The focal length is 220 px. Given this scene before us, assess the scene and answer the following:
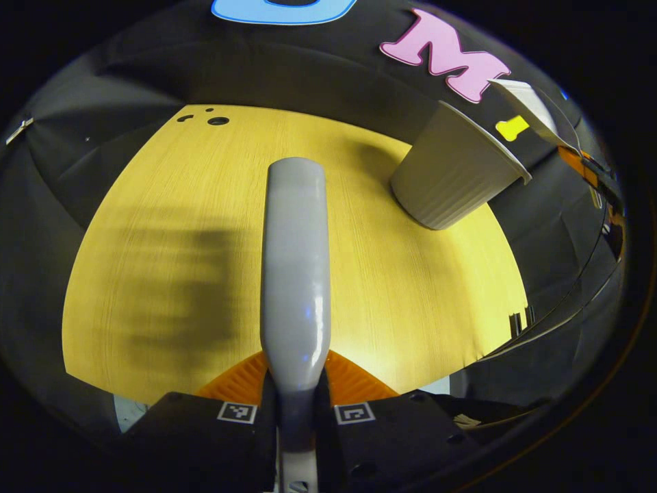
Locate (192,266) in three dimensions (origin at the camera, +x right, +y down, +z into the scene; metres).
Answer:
(-0.126, 0.021, 0.175)

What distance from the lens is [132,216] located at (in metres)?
0.169

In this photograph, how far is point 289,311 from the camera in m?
0.092

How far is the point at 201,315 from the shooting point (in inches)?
6.20

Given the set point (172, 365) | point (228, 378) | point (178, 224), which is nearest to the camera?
point (228, 378)

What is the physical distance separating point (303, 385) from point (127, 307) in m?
0.178

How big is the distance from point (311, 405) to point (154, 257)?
0.646ft

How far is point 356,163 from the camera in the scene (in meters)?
0.342

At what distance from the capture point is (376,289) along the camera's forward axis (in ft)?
0.774

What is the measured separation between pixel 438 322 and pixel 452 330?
0.114 feet

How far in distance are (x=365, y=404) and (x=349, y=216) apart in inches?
9.35

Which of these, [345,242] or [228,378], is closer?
[228,378]

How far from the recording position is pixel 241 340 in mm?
161

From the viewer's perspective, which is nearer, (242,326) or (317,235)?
(317,235)

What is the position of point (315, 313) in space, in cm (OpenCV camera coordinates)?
(-0.5, 3.5, 9.5)

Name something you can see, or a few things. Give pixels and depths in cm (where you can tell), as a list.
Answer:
- broom [295,261]: 10.1 cm
- dustpan [534,109]
- desk [189,205]: 20.3 cm
- bin [449,171]

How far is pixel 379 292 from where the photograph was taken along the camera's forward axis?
0.236 metres

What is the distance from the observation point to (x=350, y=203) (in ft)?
0.940
